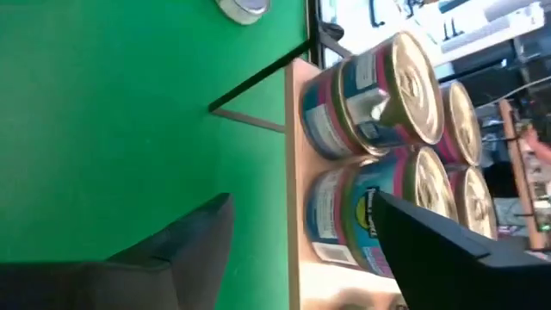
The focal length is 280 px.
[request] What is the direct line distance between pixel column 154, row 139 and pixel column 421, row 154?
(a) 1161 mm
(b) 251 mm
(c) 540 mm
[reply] (b)
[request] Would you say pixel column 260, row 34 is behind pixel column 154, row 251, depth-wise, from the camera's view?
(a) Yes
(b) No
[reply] (a)
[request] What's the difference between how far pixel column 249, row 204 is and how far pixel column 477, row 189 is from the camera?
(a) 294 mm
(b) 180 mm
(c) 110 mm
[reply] (c)
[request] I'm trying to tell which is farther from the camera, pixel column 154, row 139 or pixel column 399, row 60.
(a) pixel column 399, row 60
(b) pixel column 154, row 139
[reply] (b)
